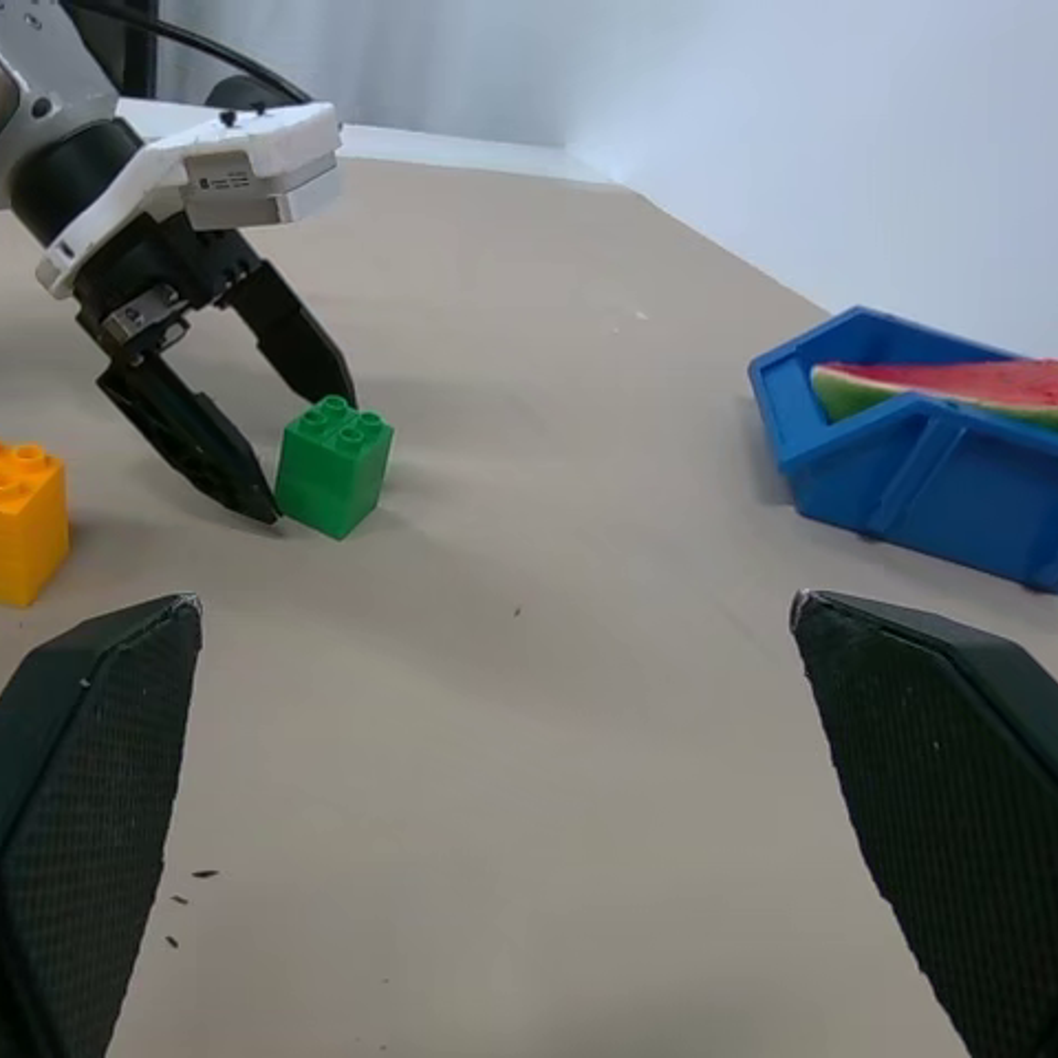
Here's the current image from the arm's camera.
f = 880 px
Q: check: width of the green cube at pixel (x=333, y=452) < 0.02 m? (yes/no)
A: no
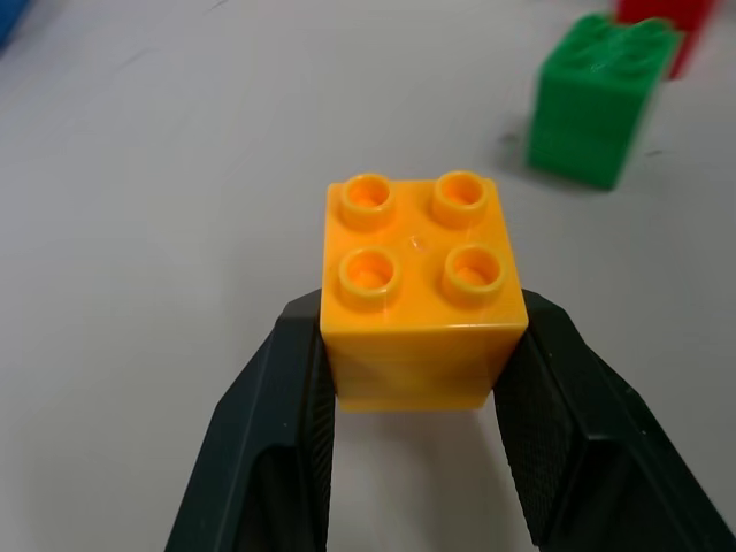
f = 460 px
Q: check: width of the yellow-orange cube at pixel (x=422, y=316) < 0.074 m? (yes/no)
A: yes
